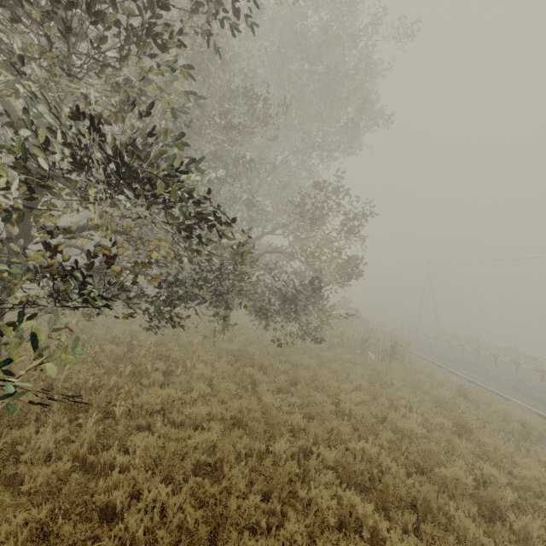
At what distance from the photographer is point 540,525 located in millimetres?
4637

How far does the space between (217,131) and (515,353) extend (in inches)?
1153

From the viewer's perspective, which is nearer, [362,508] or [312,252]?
[362,508]

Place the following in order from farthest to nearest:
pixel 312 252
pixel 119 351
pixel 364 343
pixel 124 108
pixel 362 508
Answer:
pixel 364 343, pixel 312 252, pixel 119 351, pixel 124 108, pixel 362 508

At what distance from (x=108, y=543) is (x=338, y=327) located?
1745cm

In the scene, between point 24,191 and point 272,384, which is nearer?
point 24,191

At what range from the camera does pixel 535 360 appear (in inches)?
918

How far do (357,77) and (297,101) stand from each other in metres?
2.82

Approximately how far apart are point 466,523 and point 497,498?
4.68 feet

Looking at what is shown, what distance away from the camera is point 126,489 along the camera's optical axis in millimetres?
4109

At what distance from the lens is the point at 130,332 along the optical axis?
11219mm

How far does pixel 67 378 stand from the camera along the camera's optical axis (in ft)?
23.9

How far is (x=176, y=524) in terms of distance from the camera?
345cm

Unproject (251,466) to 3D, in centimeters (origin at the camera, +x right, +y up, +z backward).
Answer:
(-44, -387, -547)

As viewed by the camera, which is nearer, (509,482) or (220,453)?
(220,453)

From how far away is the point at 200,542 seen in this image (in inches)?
145

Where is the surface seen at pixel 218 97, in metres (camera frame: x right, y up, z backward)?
(-1.80, 5.83, -9.09)

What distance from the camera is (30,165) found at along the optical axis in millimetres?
6391

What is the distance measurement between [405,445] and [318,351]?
329 inches

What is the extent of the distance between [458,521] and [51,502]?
6.06m

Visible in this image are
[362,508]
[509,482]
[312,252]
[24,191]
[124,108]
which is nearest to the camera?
[24,191]

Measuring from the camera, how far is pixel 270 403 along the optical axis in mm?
7422

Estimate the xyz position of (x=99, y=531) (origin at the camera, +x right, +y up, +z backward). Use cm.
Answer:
(-216, -322, -339)
